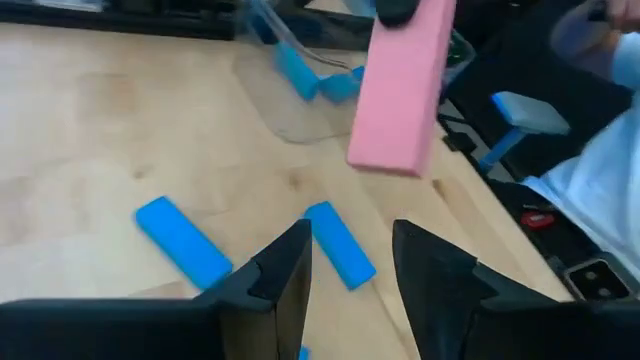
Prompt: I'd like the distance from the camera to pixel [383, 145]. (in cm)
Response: ~11 cm

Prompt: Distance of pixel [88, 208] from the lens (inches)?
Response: ~9 in

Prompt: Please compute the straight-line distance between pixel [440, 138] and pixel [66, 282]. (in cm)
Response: ~42 cm

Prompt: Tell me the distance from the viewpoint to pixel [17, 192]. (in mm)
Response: ~214 mm

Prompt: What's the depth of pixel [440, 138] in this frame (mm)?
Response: ~445 mm

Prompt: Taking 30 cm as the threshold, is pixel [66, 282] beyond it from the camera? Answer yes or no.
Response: no

